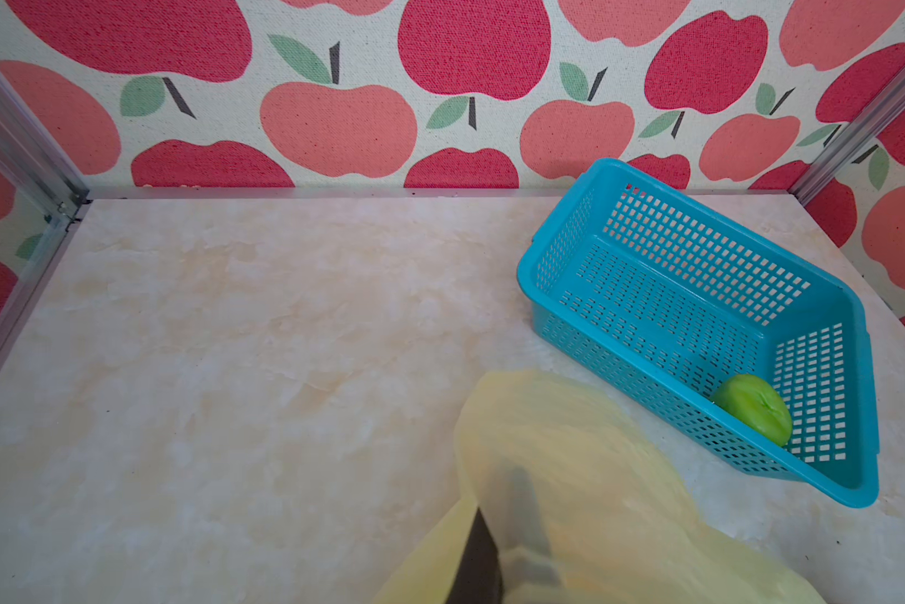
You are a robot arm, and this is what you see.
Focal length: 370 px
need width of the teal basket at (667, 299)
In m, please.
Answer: 0.251
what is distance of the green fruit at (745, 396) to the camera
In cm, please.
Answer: 37.8
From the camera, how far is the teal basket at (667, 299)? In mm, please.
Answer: 522
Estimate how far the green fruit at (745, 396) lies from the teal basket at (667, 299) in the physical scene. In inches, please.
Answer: 6.6
